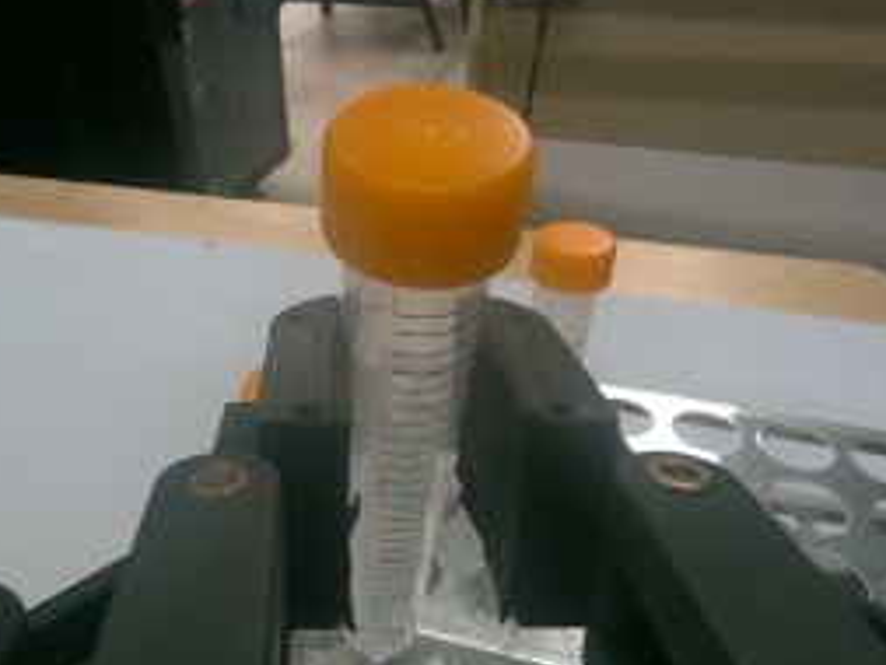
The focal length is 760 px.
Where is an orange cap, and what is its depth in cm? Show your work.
Position in the image: (428, 148)
Edges: (428, 85), (428, 288)
Size in pixels = 288 − 85 = 203 px
Physical size ≈ 2.0 cm
Depth = focal length × physical size ÷ size in pixels = 760 × 2.0 ÷ 203 = 7.5 cm
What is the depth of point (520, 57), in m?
1.438
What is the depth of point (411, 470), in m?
0.093
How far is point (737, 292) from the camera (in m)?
0.438
